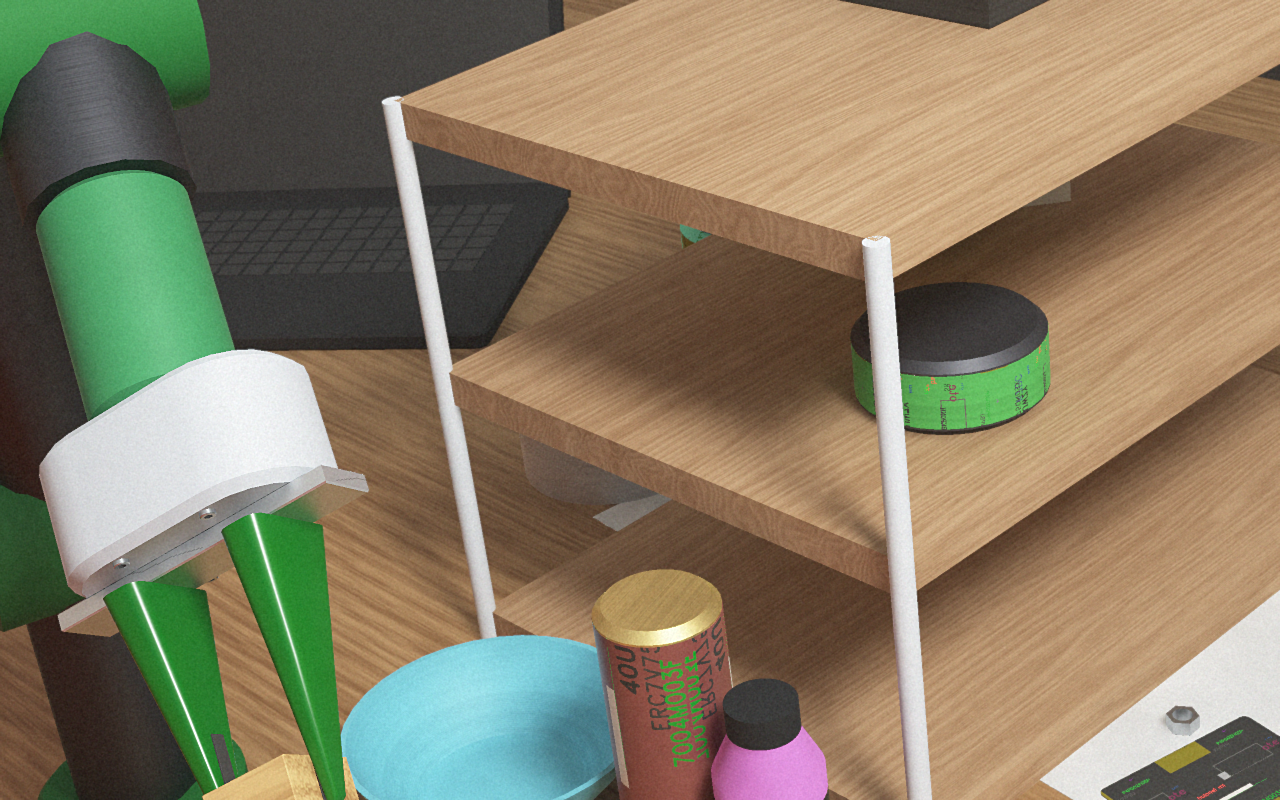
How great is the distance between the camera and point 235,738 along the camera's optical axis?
108.2 centimetres

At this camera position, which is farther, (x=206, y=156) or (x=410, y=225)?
(x=206, y=156)

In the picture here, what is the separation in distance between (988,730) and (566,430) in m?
0.23

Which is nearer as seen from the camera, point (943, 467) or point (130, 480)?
point (130, 480)

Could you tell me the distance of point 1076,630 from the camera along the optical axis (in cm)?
104.6

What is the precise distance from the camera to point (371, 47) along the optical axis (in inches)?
64.19

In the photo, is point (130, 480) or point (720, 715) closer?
point (130, 480)

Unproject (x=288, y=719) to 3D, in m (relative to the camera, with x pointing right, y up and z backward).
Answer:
(-0.171, -0.156, -1.091)

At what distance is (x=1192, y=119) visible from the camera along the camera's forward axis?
1.62 meters

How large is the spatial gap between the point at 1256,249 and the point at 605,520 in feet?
1.23

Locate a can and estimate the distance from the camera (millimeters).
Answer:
(961, 357), 933 millimeters

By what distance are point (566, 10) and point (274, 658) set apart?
1.46 m

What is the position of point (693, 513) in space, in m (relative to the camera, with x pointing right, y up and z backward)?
(0.028, -0.060, -1.183)

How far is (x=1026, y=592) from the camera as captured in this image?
1.08m

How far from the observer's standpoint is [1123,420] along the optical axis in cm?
94.8

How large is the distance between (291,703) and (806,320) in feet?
1.57

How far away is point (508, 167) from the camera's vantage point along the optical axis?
95.4 cm

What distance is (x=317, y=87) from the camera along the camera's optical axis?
64.75 inches
